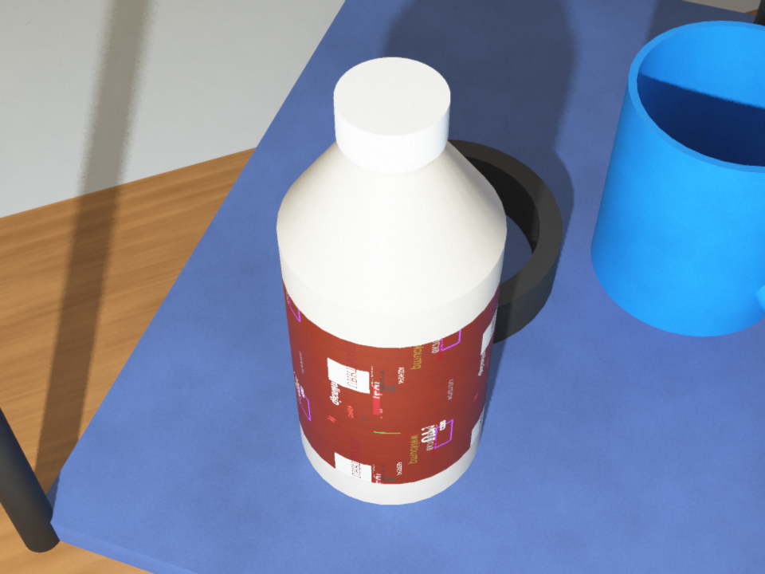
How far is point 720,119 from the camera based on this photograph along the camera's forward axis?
441 millimetres

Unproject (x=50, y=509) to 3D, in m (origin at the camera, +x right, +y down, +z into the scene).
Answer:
(-0.115, 0.077, 0.381)

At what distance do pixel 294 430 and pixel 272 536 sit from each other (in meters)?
0.04

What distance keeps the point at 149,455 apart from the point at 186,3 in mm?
285

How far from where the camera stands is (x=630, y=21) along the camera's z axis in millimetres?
553

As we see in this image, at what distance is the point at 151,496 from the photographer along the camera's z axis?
388 mm

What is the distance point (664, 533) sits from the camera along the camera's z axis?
1.241 ft

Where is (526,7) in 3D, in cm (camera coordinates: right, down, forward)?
(7.3, -14.3, 56.0)

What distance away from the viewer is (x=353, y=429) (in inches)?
13.78

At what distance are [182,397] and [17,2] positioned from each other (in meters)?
0.29

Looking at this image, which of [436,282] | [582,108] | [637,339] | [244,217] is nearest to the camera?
[436,282]

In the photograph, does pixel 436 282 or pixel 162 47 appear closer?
pixel 436 282

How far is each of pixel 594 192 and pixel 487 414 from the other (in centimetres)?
12.5

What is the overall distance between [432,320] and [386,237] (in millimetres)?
28

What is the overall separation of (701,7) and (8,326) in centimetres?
37.1

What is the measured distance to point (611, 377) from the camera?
41.9 centimetres

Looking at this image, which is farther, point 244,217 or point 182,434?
point 244,217

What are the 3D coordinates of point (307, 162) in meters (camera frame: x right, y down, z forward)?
(-0.034, -0.056, 0.491)

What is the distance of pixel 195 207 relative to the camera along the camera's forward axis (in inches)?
19.45

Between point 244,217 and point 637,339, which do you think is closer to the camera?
point 637,339

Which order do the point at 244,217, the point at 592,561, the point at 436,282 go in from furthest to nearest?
the point at 244,217, the point at 592,561, the point at 436,282

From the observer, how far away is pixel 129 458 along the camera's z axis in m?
0.40

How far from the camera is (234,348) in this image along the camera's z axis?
1.403 ft
